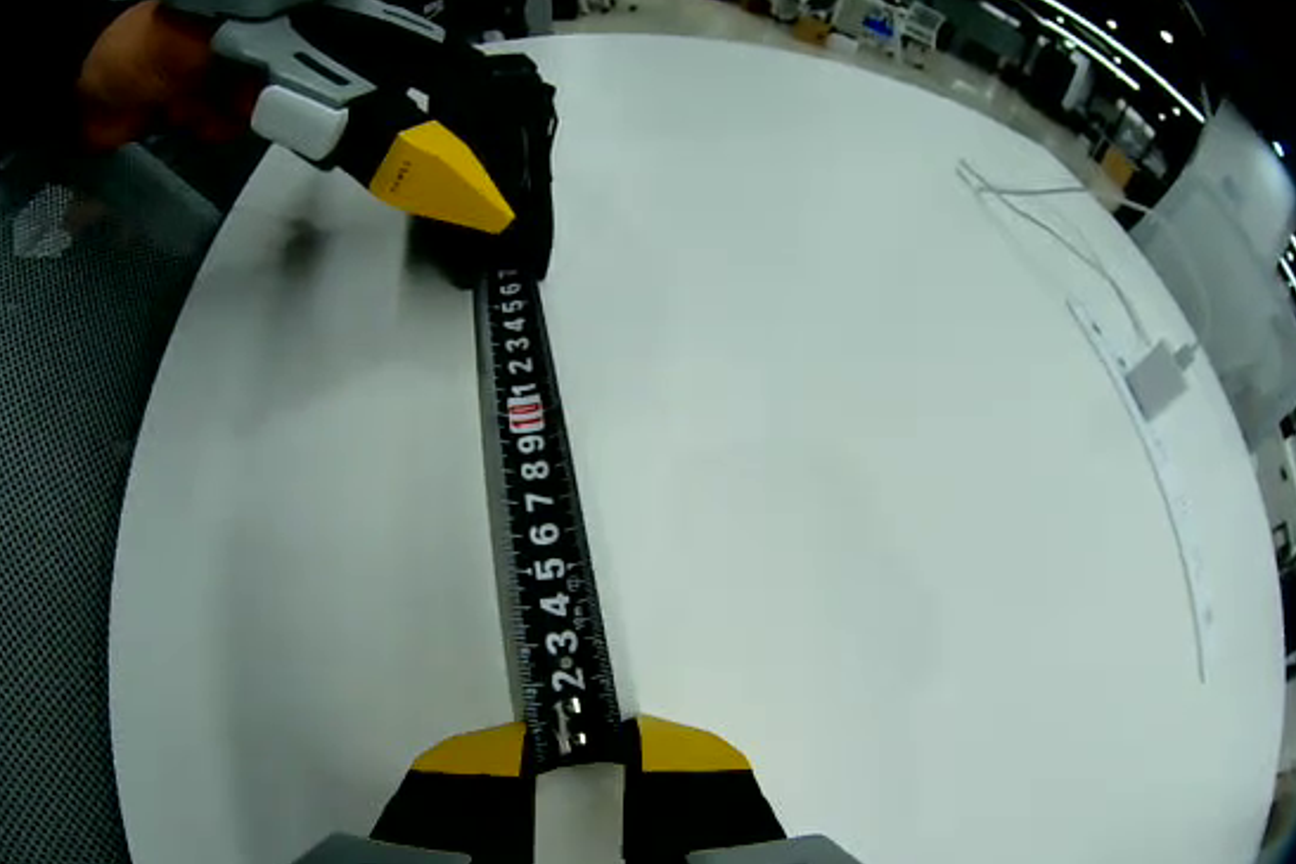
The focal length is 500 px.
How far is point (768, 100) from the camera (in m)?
0.26
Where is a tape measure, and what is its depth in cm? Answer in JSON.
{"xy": [553, 614], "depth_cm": 12.0}
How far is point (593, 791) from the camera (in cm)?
11.3
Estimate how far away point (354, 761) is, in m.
0.12
